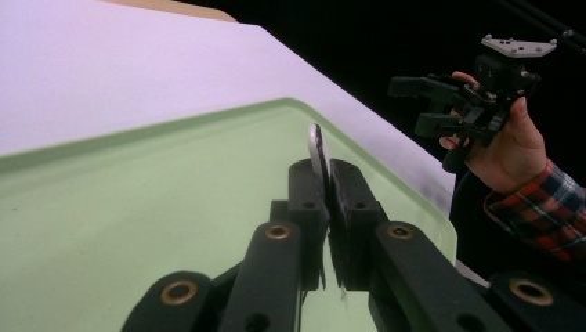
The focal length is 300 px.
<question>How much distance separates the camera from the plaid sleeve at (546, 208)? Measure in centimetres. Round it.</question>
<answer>37 cm</answer>
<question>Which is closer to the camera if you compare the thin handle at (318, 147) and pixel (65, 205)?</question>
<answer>the thin handle at (318, 147)</answer>
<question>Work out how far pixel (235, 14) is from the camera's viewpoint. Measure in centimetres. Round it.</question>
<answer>136 cm</answer>
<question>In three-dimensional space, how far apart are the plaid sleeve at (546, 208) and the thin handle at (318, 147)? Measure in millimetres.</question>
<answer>418 mm</answer>
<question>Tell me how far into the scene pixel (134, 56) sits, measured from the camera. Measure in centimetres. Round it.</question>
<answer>31 cm</answer>
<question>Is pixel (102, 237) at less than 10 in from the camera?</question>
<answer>yes</answer>
